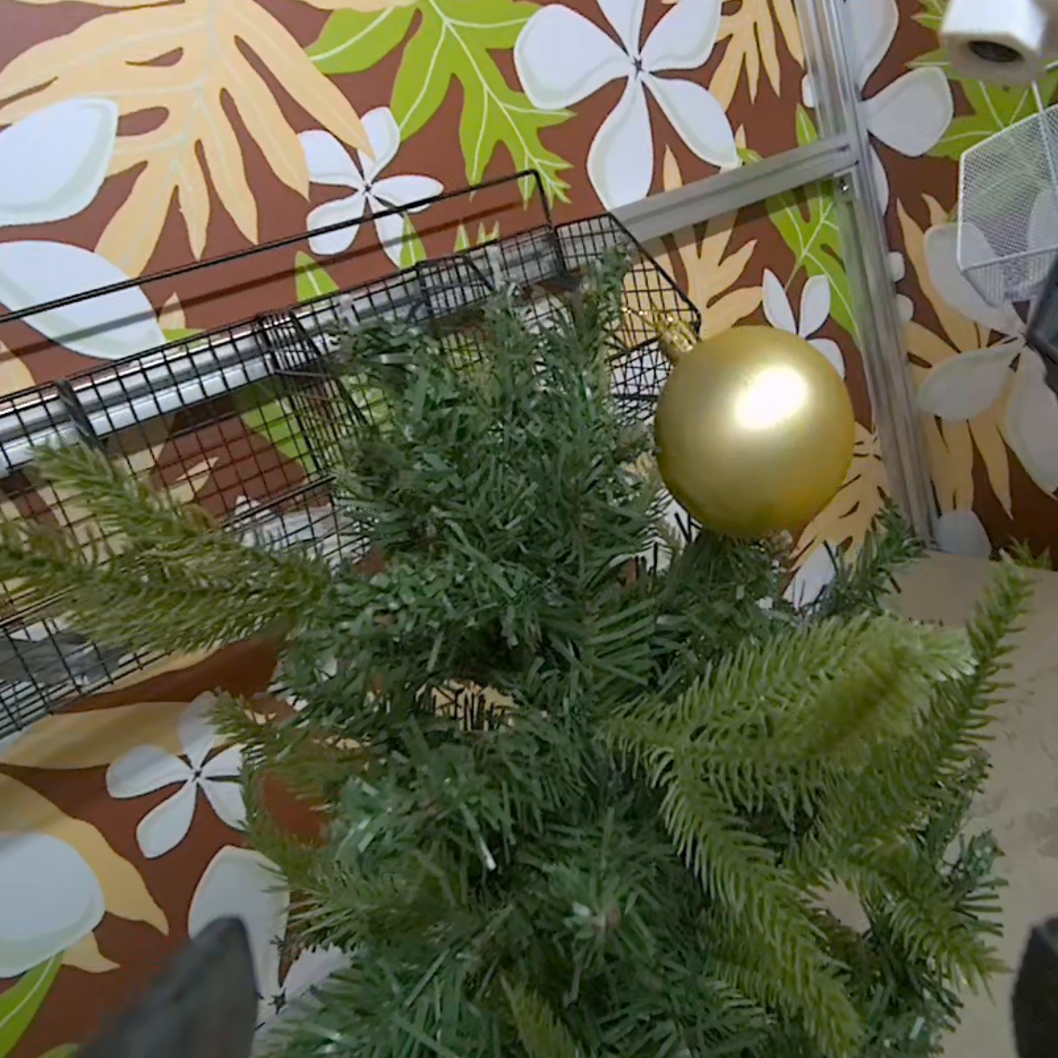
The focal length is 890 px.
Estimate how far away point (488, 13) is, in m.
0.650
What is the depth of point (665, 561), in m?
0.274
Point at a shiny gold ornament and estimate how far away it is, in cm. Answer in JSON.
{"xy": [755, 429], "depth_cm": 23.6}
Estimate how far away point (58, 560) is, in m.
0.189
